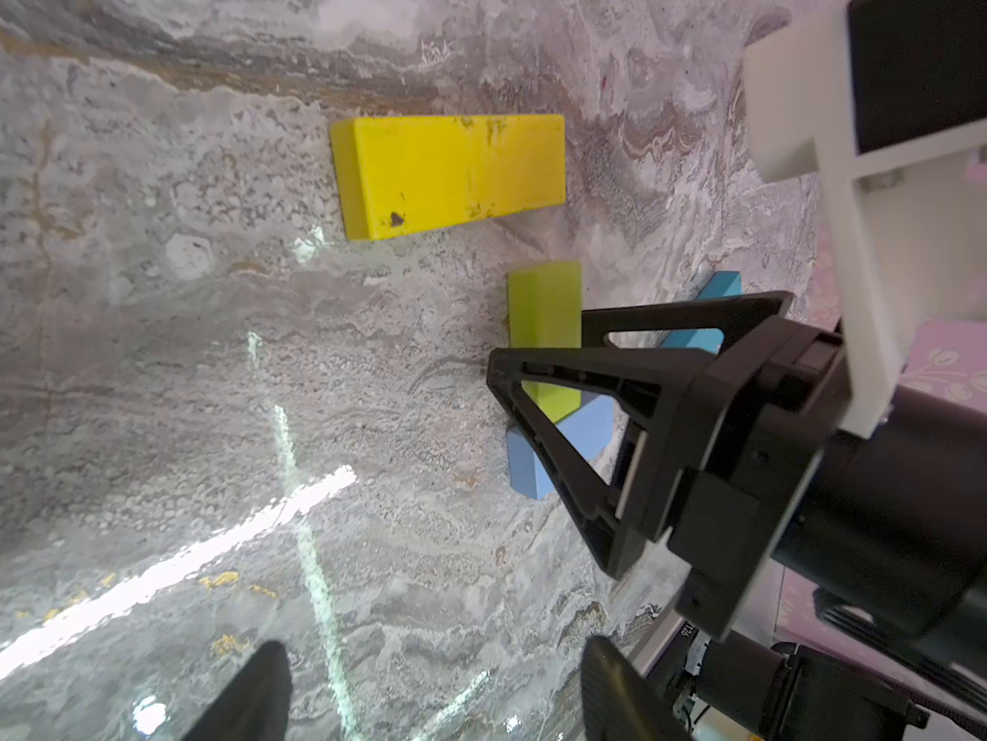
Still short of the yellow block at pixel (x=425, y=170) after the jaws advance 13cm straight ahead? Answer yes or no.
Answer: no
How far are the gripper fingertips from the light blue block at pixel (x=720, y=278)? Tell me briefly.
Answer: 31.1cm in a straight line.
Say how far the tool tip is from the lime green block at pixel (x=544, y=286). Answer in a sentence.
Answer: I'd put it at 13.1cm.
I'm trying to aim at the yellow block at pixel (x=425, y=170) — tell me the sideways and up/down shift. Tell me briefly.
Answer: 0.3cm to the left and 7.8cm up, roughly.
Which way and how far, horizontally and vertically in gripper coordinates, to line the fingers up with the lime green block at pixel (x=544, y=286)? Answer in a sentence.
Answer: You'd move 4.1cm to the right and 3.8cm up.
